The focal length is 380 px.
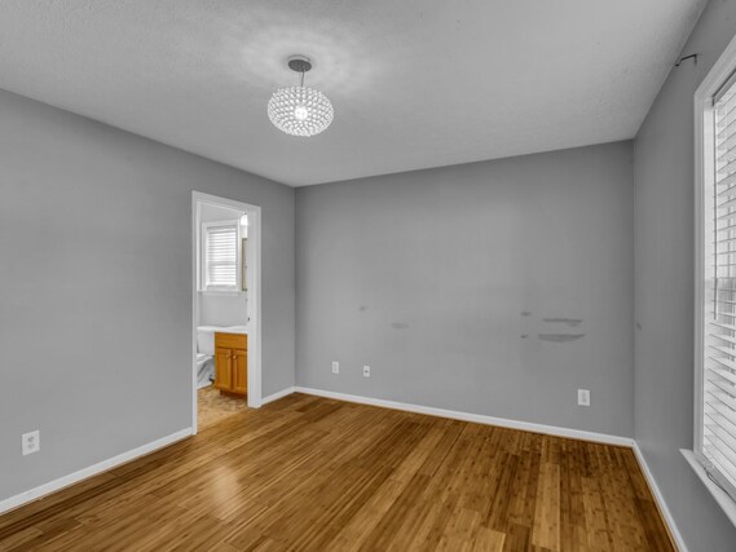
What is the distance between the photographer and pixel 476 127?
2.83 meters

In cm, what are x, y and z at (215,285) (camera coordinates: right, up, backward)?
(-224, -13, -564)

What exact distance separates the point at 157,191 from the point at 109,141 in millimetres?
468

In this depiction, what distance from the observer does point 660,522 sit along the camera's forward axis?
2.11 metres

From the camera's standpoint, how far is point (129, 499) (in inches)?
95.4

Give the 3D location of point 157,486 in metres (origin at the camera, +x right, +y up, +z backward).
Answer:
(-1.41, -1.41, -2.58)

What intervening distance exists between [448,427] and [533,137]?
263 cm

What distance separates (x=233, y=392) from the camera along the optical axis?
14.6 ft

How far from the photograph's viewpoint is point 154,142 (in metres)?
3.11

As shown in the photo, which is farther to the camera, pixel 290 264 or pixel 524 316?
pixel 290 264

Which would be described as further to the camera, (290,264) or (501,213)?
(290,264)

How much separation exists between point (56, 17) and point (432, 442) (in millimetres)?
3518

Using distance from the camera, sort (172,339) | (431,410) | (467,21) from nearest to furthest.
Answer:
(467,21) < (172,339) < (431,410)

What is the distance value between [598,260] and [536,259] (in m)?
0.48

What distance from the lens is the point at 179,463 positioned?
2896 mm

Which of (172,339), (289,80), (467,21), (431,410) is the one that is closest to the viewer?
(467,21)

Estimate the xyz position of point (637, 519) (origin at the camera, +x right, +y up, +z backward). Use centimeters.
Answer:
(153, -138, -216)

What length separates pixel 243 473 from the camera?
8.99 ft

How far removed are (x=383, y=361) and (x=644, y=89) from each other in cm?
314

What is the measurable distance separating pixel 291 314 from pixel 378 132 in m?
2.52

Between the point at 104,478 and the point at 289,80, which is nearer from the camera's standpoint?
the point at 289,80

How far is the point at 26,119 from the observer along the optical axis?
7.86 feet

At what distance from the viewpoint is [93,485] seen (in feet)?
8.51
